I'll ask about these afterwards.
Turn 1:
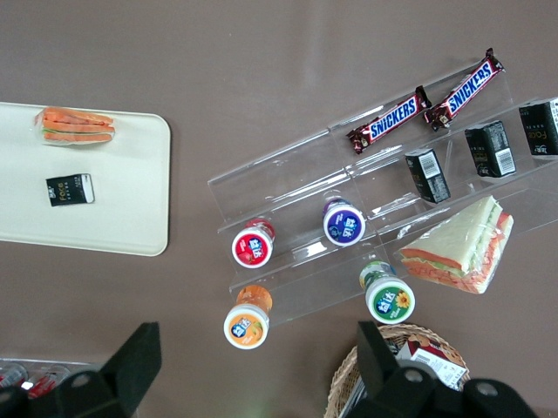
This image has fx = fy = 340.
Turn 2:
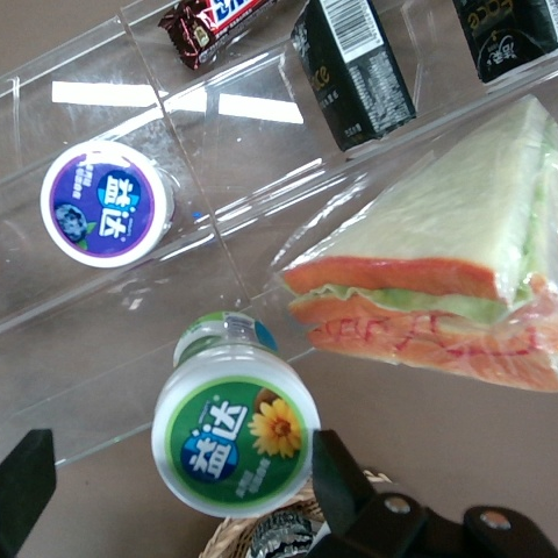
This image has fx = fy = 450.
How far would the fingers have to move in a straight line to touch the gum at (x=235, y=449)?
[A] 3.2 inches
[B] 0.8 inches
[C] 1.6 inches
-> [B]
